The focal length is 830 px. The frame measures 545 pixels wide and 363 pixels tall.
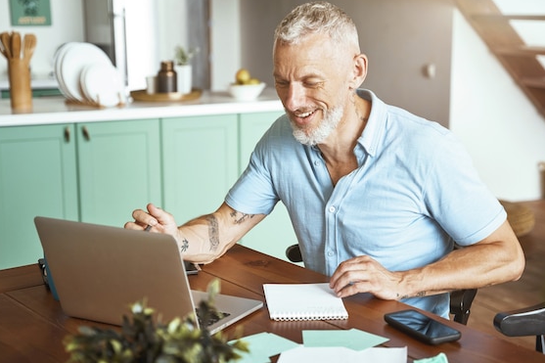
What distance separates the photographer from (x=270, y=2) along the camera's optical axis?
7.11m

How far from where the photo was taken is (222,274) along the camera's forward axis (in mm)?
2067

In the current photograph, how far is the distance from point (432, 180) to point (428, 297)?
0.31 m

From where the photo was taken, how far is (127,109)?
3790 mm

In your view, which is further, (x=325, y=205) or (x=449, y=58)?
(x=449, y=58)

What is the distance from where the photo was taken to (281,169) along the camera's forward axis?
7.45 ft

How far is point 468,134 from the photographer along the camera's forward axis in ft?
19.4

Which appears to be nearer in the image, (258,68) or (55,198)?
(55,198)

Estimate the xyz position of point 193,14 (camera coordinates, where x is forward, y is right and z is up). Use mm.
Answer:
(7074, -676, 1428)

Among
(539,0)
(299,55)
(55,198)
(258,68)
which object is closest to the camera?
(299,55)

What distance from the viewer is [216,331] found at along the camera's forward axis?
65.4 inches

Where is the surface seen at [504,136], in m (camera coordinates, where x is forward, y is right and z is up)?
(6.09, 1.71, 0.33)

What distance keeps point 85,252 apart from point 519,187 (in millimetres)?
5104

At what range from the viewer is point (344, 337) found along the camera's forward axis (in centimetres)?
160

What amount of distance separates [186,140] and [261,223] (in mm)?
553

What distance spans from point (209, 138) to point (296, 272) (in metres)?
2.07

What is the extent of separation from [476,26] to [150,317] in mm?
5056

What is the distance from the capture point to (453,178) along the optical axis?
200 cm

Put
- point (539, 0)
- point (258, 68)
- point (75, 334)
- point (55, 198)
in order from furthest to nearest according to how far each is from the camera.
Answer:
point (258, 68) → point (539, 0) → point (55, 198) → point (75, 334)

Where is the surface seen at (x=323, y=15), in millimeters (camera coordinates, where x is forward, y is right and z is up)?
(2035, 125, 409)

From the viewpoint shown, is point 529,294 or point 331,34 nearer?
point 331,34

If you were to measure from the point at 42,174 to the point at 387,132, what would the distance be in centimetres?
204

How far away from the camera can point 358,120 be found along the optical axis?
2.15 m
